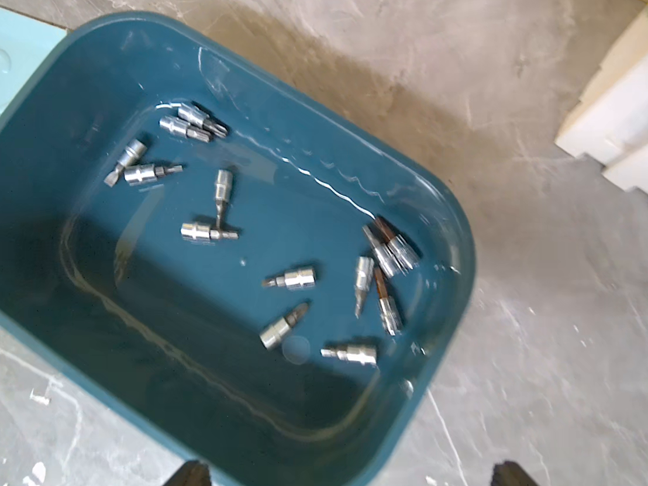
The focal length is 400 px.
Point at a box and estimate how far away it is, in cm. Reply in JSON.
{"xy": [26, 245], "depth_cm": 23.9}
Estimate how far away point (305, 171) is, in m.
0.263
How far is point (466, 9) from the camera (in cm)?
28.7
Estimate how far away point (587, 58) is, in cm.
27.9
